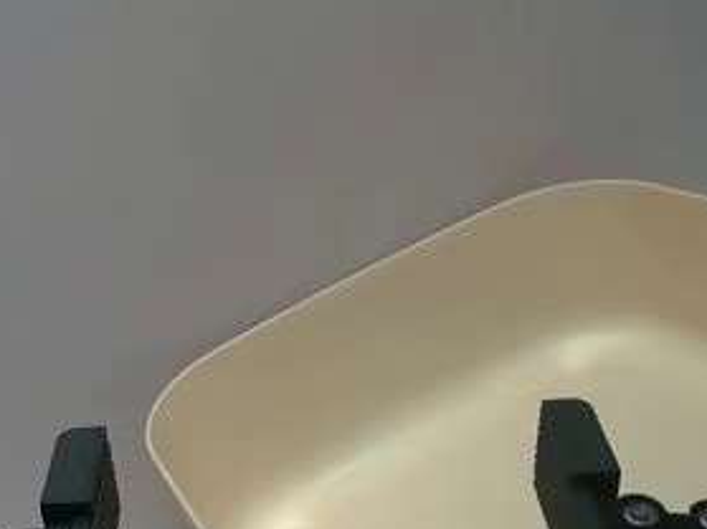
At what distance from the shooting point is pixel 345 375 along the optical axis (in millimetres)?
423

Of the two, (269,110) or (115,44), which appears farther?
(269,110)

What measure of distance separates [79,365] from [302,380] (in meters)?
0.09

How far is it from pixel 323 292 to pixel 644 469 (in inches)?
5.53

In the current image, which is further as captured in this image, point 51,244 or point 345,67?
point 345,67

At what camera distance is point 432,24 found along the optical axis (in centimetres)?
41.7

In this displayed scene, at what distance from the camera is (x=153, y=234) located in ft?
1.23

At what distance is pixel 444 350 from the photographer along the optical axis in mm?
445

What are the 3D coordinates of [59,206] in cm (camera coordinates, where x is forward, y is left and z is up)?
(35.2, 10.6, 2.1)

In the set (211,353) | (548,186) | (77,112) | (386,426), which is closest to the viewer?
(77,112)

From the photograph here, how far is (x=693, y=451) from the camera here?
1.280ft

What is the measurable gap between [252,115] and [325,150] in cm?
3.8

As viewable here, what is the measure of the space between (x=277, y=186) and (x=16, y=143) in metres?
0.11

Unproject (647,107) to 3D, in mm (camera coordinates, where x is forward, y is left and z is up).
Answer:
(498, -142, 77)

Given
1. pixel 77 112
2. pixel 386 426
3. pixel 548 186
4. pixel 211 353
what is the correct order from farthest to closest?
1. pixel 548 186
2. pixel 386 426
3. pixel 211 353
4. pixel 77 112

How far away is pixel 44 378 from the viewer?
0.37 meters

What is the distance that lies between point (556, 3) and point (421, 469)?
21.3 cm

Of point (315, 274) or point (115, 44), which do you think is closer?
point (115, 44)

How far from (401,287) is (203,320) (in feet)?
0.28

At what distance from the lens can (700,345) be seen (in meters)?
0.43

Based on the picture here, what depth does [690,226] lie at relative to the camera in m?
0.42

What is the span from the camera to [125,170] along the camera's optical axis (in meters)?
0.36

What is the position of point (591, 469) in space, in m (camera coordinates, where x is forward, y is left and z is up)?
(0.164, -0.038, -0.033)
